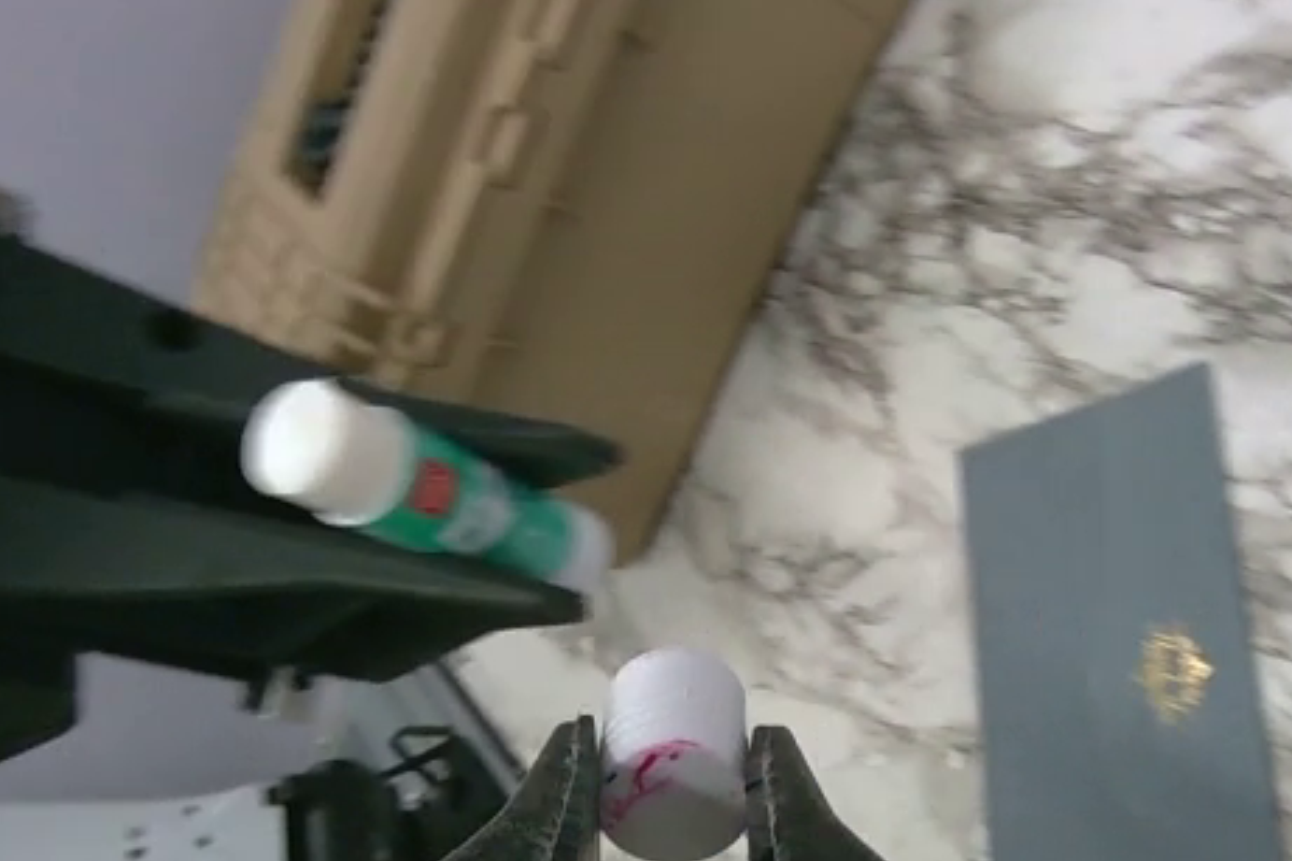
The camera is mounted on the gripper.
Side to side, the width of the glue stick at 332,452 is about two centimetres.
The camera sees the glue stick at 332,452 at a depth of sixteen centimetres.
